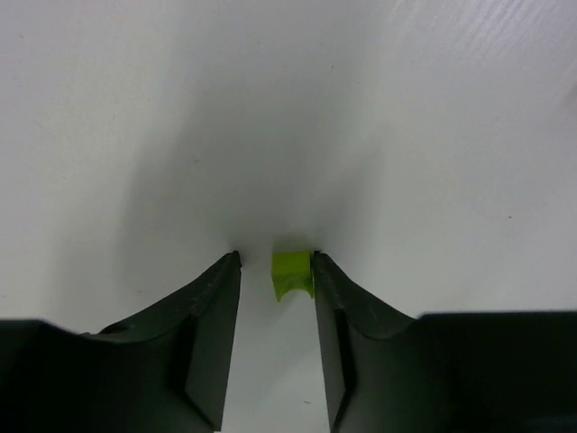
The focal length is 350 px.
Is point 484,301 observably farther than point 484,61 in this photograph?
Yes

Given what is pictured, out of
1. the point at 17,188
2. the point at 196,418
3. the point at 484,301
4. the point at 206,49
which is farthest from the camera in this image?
the point at 484,301

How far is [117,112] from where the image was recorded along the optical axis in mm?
116

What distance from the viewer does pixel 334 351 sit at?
8.1 cm

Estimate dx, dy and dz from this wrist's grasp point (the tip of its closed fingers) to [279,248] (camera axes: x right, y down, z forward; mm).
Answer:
(1, -5, -3)

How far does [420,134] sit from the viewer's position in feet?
0.392

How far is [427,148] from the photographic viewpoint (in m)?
0.122

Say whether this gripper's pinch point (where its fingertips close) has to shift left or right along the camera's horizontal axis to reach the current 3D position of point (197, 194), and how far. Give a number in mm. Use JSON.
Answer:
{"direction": "left", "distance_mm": 29}

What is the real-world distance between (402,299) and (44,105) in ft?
0.521

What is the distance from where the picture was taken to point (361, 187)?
130 millimetres

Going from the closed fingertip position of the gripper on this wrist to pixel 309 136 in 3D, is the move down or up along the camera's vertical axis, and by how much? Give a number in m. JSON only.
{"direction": "up", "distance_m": 0.046}

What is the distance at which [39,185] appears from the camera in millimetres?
131

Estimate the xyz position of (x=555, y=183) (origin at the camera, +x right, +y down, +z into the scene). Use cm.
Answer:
(9.8, -1.2, 12.9)

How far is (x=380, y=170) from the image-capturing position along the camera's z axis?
0.127 meters

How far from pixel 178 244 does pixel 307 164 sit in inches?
2.49

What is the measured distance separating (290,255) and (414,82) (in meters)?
0.079

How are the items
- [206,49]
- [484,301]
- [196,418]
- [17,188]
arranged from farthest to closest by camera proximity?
[484,301] → [17,188] → [206,49] → [196,418]

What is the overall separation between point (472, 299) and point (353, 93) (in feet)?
0.365

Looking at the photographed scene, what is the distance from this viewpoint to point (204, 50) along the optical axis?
0.106 m

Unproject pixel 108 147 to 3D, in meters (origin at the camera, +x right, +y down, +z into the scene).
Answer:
(-0.064, -0.024, 0.123)

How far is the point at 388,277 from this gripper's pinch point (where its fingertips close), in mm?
50

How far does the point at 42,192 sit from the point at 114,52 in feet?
0.207

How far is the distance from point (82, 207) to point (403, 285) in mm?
137

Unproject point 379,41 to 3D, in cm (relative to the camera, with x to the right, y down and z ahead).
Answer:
(2.6, -5.2, 10.4)

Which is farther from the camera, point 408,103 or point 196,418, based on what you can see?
point 408,103

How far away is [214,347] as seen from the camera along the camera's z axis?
98 mm

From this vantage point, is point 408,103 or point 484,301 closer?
point 408,103
